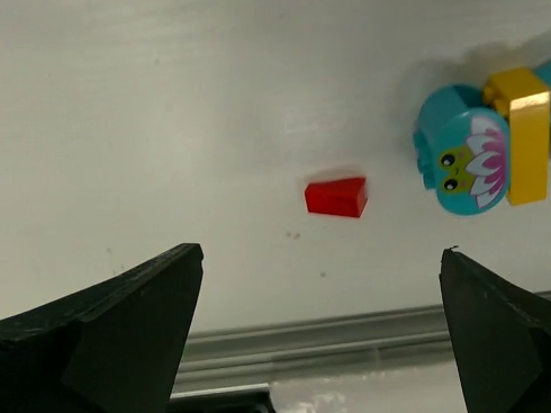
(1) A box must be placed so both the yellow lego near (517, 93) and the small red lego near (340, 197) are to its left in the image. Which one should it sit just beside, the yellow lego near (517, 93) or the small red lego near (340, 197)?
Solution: The yellow lego
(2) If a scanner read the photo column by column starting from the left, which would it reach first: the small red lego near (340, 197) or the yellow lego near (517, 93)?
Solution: The small red lego
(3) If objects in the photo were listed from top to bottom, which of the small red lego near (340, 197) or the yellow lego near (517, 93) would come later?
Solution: The small red lego
